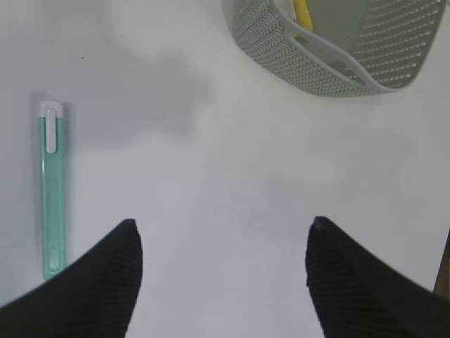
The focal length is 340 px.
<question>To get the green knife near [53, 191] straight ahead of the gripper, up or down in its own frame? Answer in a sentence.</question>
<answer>In the gripper's frame, the vertical direction toward the green knife near [53, 191] is down.</answer>
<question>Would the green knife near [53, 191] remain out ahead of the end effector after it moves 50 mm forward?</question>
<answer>Yes</answer>
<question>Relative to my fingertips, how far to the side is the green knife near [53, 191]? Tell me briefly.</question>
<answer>For the green knife near [53, 191]: 117 mm to the left.</answer>
